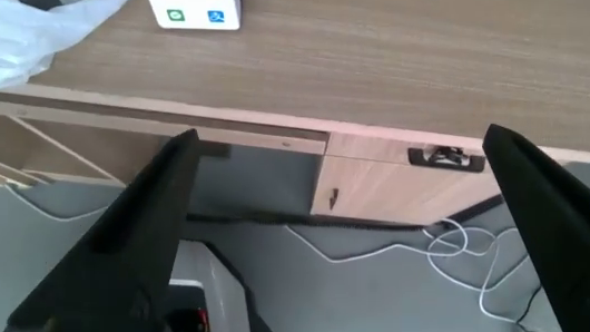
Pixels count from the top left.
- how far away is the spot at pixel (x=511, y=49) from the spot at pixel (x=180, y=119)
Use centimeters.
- 45.4 cm
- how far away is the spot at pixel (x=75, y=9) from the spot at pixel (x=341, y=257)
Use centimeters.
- 99.4 cm
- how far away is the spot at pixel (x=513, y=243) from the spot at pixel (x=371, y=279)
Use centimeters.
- 51.7 cm
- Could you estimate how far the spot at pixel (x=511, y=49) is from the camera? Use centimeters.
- 45.9 cm
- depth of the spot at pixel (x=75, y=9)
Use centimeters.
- 38.1 cm
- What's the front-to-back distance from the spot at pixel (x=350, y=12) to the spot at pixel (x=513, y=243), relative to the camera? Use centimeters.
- 75.2 cm
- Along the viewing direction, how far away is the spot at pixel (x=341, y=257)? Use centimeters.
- 117.7 cm
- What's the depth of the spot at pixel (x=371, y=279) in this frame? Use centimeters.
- 116.2 cm
